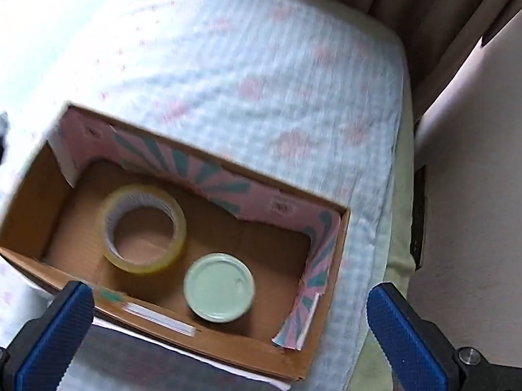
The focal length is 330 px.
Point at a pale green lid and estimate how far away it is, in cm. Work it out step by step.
Pixel: (217, 284)
Edge pixels: (184, 287), (254, 287)
Size in the image = 254 - 184 = 70 px
Physical size ≈ 6.9 cm
Distance = focal length · physical size / size in the image = 330 · 6.9 / 70 = 32.5 cm
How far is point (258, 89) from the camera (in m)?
0.46
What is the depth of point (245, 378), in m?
0.32
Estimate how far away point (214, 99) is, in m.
0.44
